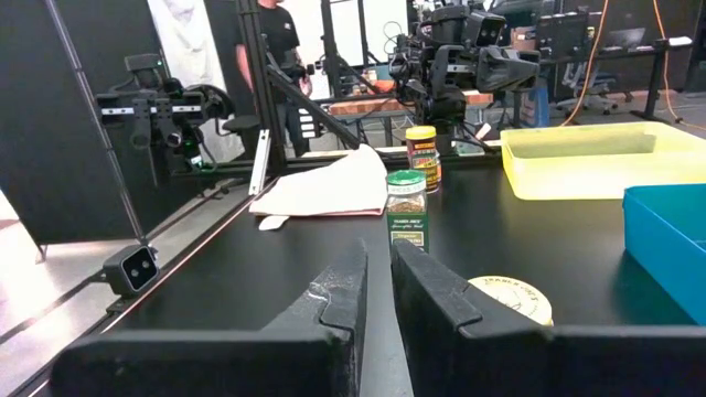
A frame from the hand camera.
Need depth of the spot at (671, 76) from the camera.
(1) 3.59 meters (2) 1.01 meters (3) 1.90 meters
1
If I'm looking through this camera, how far away is the spot at (400, 278)?
(1) 0.16 meters (2) 0.05 meters (3) 0.09 meters
3
Tell me which of the spot at (195, 361) and the spot at (406, 294) is more distant from the lens.
(1) the spot at (406, 294) (2) the spot at (195, 361)
1
Give me the depth of the spot at (65, 285).
(1) 2.13 meters (2) 0.98 meters (3) 4.63 meters
1
